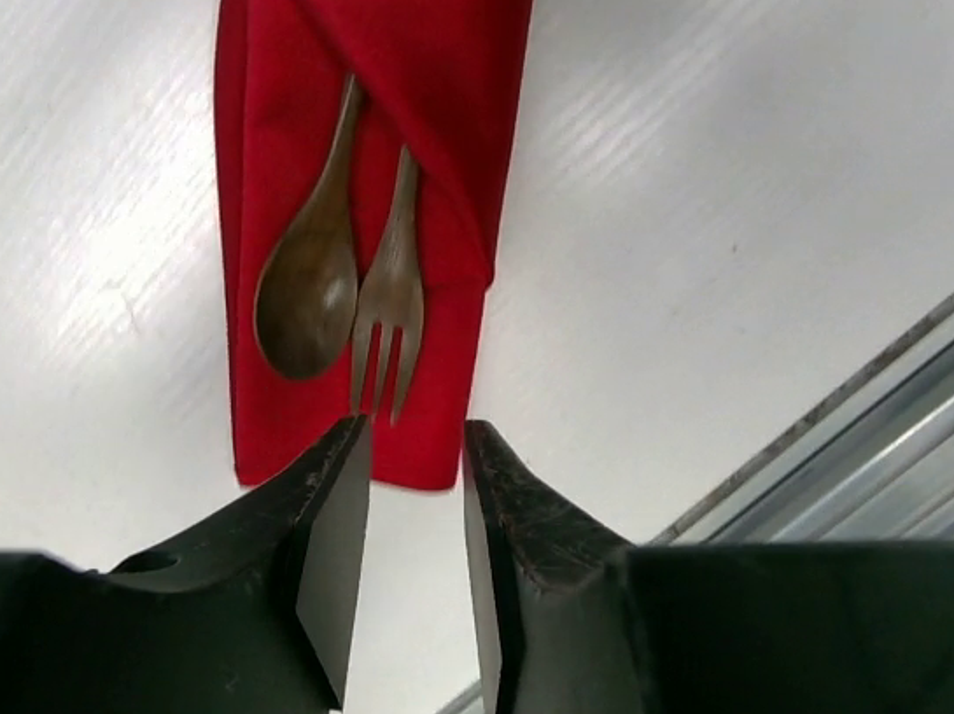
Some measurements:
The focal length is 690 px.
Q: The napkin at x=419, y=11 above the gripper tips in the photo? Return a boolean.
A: True
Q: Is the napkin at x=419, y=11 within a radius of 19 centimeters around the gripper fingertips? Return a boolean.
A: True
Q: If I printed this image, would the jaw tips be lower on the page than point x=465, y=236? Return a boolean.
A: True
